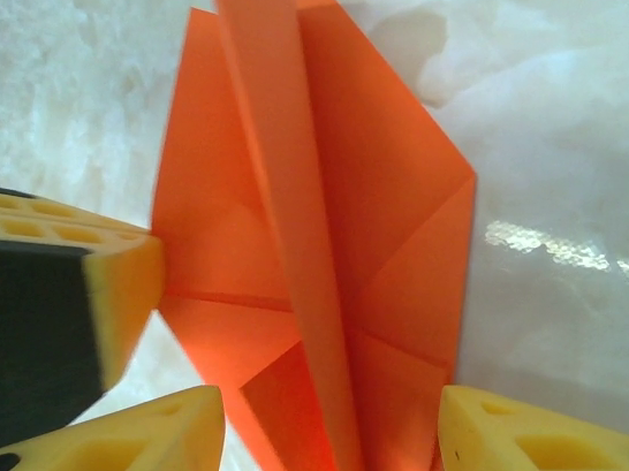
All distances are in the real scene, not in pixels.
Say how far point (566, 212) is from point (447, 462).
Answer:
Somewhere around 0.058 meters.
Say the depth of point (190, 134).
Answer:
Roughly 0.121 meters.
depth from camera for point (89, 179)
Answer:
I'd estimate 0.242 meters.
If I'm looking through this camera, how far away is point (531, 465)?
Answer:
It's 0.060 meters away.
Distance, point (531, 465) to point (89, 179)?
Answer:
About 0.243 meters, straight-line.
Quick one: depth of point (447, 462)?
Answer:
I'd estimate 0.087 meters.
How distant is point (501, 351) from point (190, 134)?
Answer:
About 0.095 meters apart.
